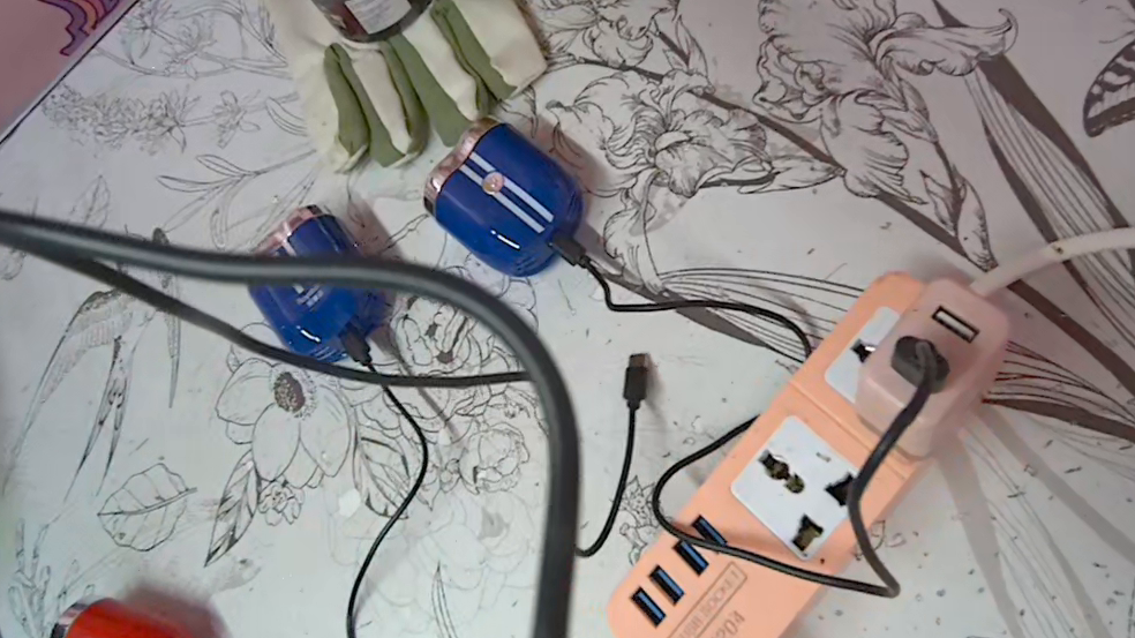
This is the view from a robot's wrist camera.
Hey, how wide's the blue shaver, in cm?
6.8 cm
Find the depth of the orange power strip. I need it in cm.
26.6 cm
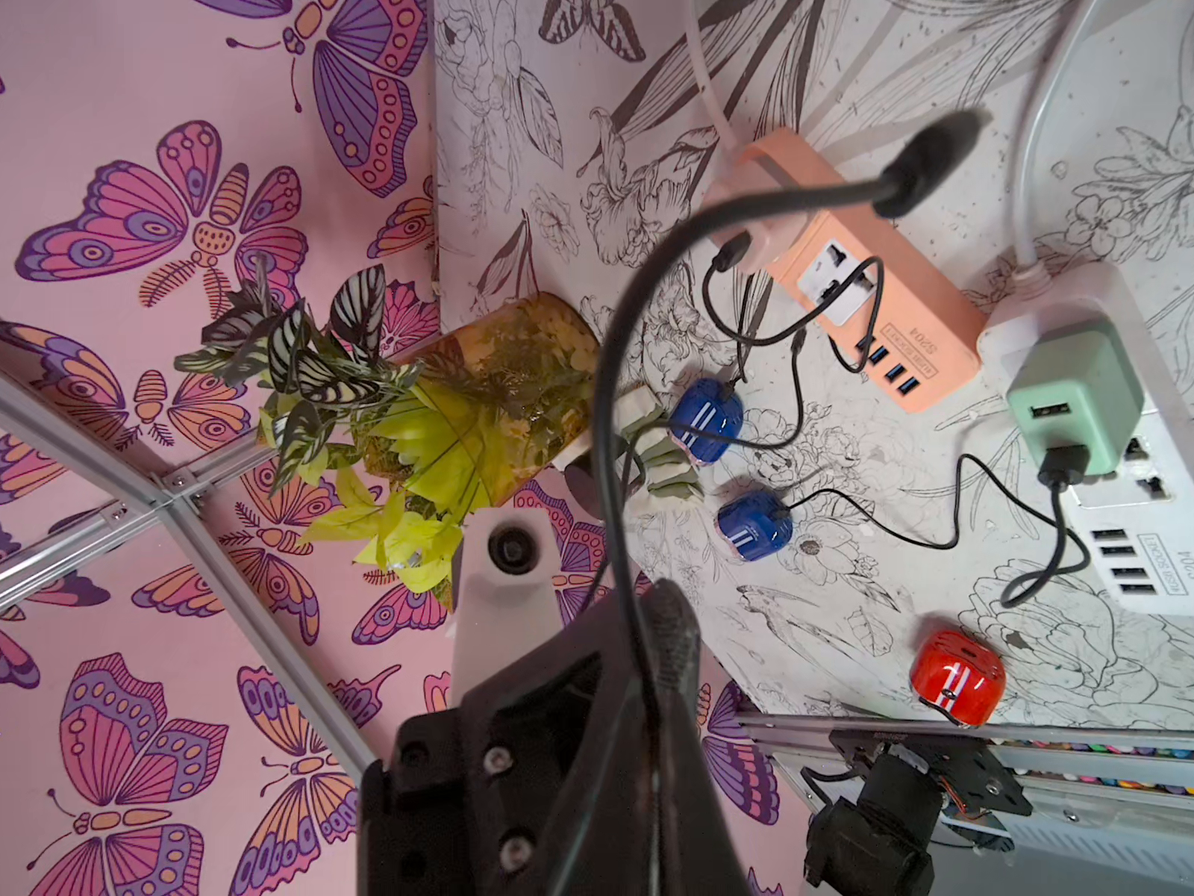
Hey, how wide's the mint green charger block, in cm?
4.8 cm
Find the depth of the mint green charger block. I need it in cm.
17.8 cm
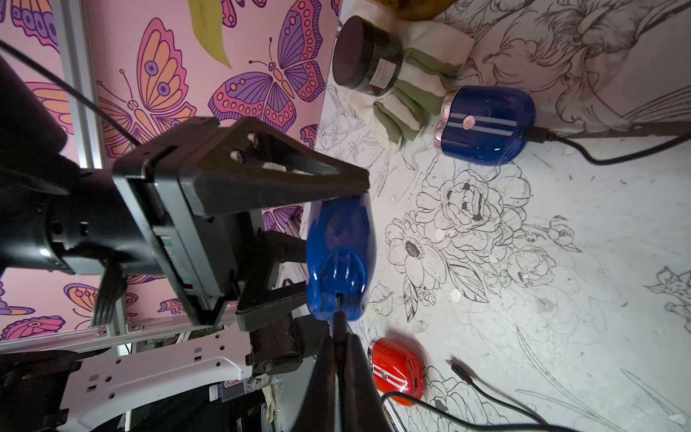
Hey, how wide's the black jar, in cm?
8.4 cm
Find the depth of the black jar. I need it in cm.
27.0 cm
